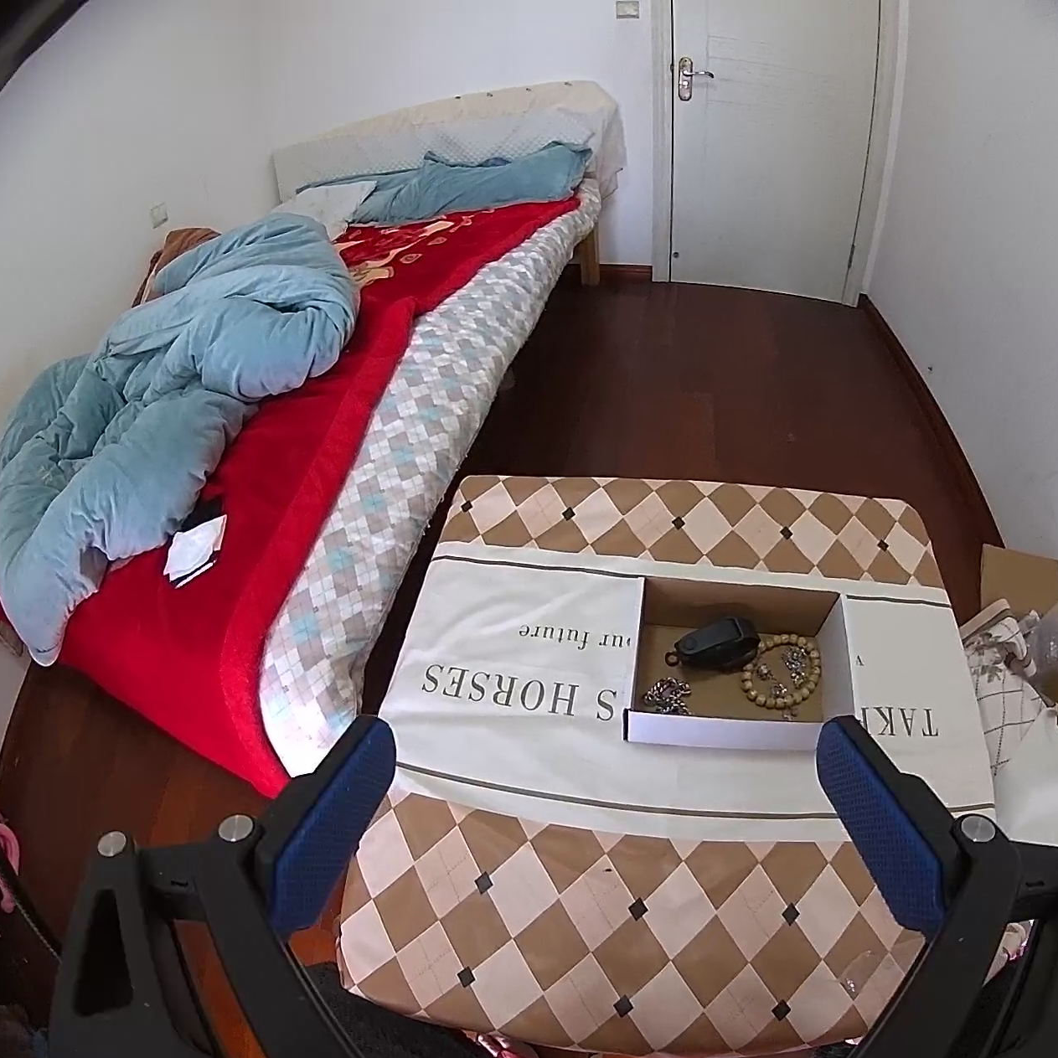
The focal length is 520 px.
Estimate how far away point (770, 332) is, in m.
1.73
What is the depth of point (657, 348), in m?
1.65
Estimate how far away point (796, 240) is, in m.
1.74
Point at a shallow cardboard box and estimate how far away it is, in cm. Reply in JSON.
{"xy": [722, 731], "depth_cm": 36.9}
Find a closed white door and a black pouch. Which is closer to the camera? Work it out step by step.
Closed white door: pixel (776, 143), depth ≈ 140.3 cm
Black pouch: pixel (715, 643), depth ≈ 41.1 cm
Depths: 41.1 < 140.3
Closer: black pouch
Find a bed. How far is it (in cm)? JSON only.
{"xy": [332, 436], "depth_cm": 59.3}
